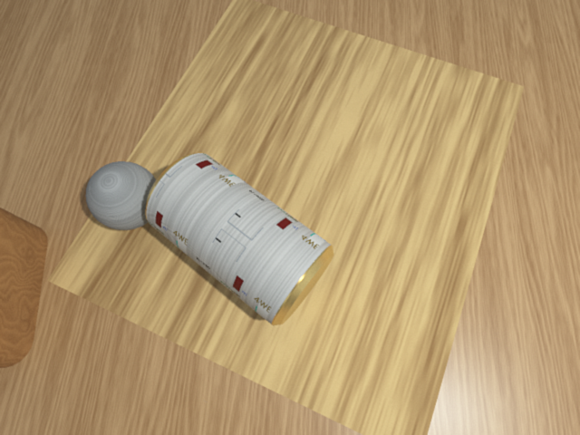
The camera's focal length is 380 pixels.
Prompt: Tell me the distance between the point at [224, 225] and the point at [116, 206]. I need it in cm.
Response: Approximately 8.5 centimeters

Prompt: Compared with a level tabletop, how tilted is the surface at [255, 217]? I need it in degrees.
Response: Approximately 18°

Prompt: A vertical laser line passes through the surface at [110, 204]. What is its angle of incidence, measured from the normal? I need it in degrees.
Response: Approximately 37°

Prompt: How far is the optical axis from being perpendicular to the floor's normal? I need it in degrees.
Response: Approximately 70°

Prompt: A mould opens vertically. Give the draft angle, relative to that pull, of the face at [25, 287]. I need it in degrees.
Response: Approximately 0°

